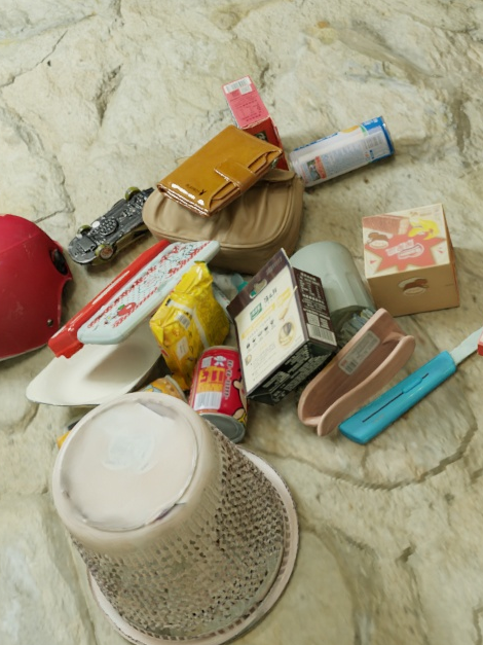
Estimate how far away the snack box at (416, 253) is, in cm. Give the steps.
Endpoints: (398, 211), (417, 313)
Actual size ≈ 11.8 cm
Size in the image = √((417 - 398)² + (313 - 211)²) = 104 px
Focal length ≈ 940 px
Distance from the camera = focal length × actual size / size in the image = 940 × 11.8 / 104 = 106.7 cm
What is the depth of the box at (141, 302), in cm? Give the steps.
Endpoints: (66, 358), (193, 241)
Actual size ≈ 20.6 cm
Size in the image = √((193 - 66)² + (358 - 241)²) = 173 px
Distance from the camera = focal length × actual size / size in the image = 940 × 20.6 / 173 = 111.9 cm
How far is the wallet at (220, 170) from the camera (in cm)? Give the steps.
Endpoints: (180, 204), (261, 139)
Actual size ≈ 12.8 cm
Size in the image = √((261 - 180)² + (204 - 139)²) = 104 px
Distance from the camera = focal length × actual size / size in the image = 940 × 12.8 / 104 = 115.7 cm
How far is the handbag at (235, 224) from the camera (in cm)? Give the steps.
Endpoints: (142, 218), (303, 193)
Actual size ≈ 20.9 cm
Size in the image = √((303 - 142)² + (218 - 193)²) = 163 px
Distance from the camera = focal length × actual size / size in the image = 940 × 20.9 / 163 = 120.5 cm
